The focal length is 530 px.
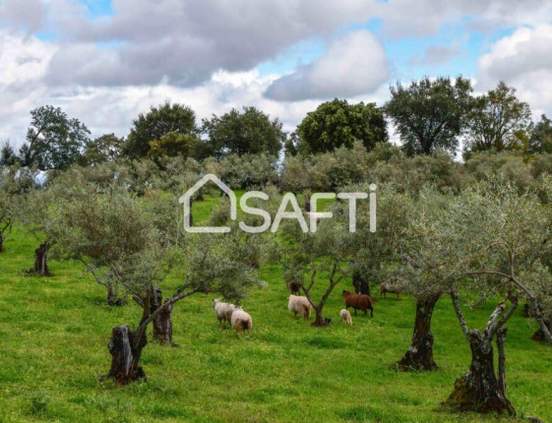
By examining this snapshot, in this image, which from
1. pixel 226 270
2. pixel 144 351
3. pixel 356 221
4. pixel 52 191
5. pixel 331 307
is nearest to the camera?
pixel 226 270

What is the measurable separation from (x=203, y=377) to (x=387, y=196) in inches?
569

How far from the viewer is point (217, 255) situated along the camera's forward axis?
68.8 feet

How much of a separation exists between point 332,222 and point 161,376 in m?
17.7

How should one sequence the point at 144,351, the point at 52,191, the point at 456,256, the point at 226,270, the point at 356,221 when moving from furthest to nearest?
1. the point at 52,191
2. the point at 356,221
3. the point at 144,351
4. the point at 226,270
5. the point at 456,256

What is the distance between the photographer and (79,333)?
2895 centimetres

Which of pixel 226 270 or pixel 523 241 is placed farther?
pixel 226 270

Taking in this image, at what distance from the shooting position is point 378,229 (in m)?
30.9

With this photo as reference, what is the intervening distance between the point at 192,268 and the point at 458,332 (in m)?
23.8

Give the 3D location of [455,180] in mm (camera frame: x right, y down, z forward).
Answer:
(24944, -4311, 74162)

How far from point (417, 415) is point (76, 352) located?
1558 centimetres

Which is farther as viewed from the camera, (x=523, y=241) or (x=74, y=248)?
(x=74, y=248)

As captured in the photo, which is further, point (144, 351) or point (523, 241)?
point (144, 351)

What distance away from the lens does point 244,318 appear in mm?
32758

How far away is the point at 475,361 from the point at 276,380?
8713 millimetres

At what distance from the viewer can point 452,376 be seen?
2729 cm

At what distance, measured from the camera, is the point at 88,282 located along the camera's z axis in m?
43.7

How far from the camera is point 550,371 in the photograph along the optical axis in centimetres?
2947

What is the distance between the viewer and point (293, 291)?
45684 millimetres

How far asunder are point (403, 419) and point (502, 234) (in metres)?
7.86

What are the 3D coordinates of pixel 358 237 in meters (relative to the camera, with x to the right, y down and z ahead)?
(4.91, 1.55, 31.61)

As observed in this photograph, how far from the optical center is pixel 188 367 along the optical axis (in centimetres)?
2488

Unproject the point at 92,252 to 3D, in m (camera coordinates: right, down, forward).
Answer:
(-7.59, 1.69, 22.08)
